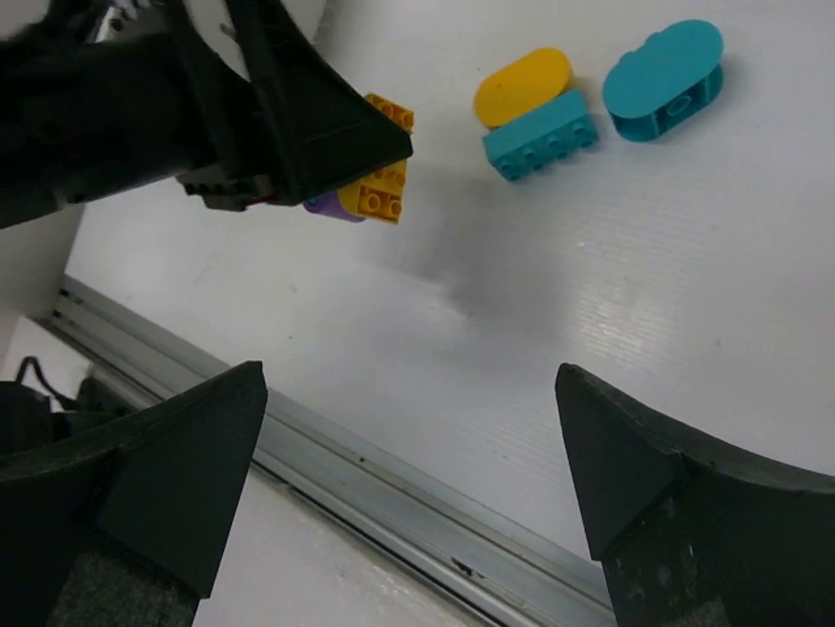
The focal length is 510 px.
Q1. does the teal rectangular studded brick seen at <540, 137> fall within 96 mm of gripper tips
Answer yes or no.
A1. No

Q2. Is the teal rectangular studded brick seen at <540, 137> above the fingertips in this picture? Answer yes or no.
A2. Yes

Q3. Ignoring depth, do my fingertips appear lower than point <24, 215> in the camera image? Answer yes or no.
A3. Yes

